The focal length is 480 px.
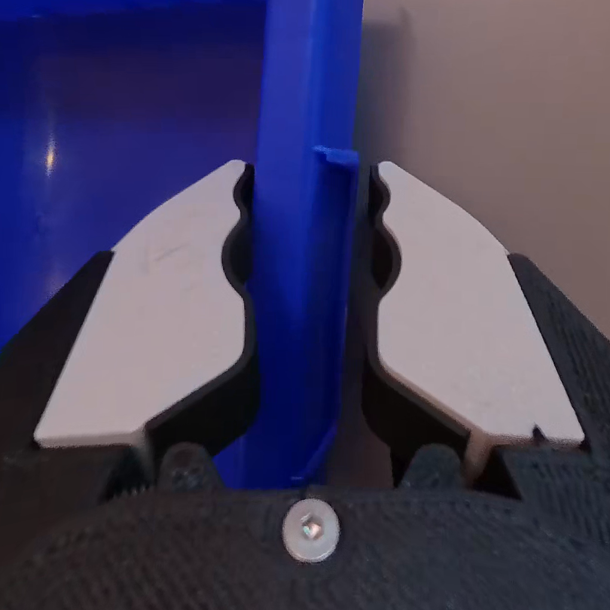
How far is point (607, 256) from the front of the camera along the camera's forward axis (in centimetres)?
12.6

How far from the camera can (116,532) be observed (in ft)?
0.18

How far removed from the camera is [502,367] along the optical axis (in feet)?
0.25

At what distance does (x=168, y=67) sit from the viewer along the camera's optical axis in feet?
0.55

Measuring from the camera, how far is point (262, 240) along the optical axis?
0.11 m

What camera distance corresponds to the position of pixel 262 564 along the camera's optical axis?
0.05 m

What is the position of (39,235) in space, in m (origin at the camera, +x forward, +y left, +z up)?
(0.215, 0.118, 0.034)

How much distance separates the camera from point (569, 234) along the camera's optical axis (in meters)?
0.13

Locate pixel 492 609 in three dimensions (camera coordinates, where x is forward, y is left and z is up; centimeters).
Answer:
(5.2, -1.7, -2.7)

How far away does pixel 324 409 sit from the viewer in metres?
0.14

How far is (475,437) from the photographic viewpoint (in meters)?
0.07

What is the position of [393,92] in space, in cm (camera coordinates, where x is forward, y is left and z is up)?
(13.8, -2.8, 6.7)
